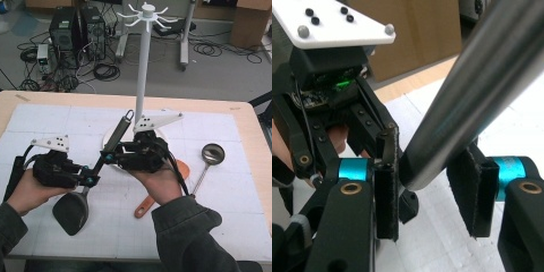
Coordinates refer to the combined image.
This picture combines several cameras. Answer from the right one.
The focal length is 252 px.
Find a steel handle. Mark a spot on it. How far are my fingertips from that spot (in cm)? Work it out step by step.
Where the fingertips would meet: at (418, 152), depth ≈ 11.2 cm
Steel handle: at (476, 98), depth ≈ 6.4 cm
Forward = object depth - fingertip depth = 6.4 - 11.2 = -4.8 cm
Right of the fingertips ≈ 1.1 cm
Down from the fingertips ≈ -1.6 cm
Straight-line distance = √(forward² + right² + down²) = √((-4.8)² + 1.1² + (-1.6)²) = 5.2 cm
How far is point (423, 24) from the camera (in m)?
1.782
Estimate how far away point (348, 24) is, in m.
0.153
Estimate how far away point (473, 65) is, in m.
0.060
